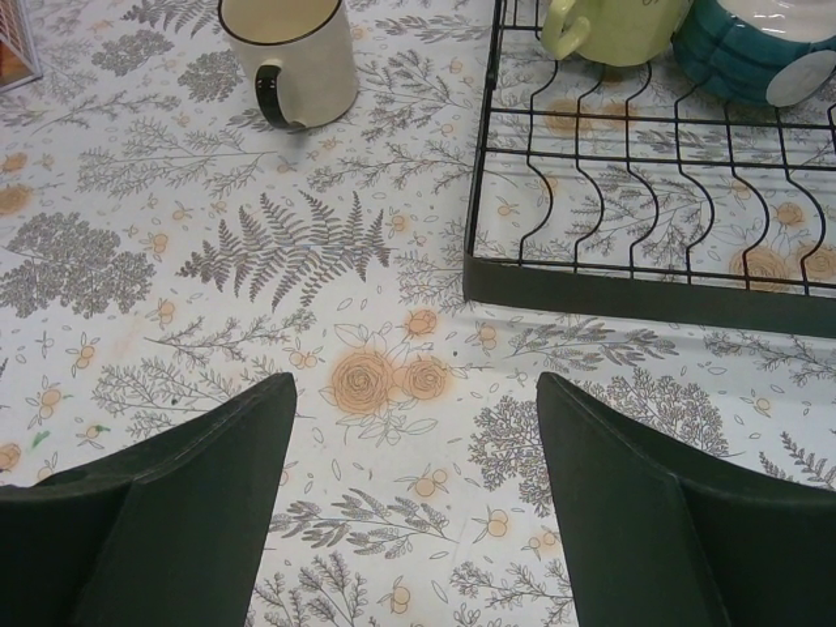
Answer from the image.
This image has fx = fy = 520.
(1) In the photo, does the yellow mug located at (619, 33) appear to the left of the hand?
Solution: No
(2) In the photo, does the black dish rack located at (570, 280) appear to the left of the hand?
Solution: No
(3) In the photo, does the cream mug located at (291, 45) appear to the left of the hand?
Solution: Yes
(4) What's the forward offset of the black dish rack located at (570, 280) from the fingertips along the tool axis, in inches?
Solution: 4.5 in from the fingertips.
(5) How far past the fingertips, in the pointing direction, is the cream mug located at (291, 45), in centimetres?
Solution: Looks like 27.7 cm.
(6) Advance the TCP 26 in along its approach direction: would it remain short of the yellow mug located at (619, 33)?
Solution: No
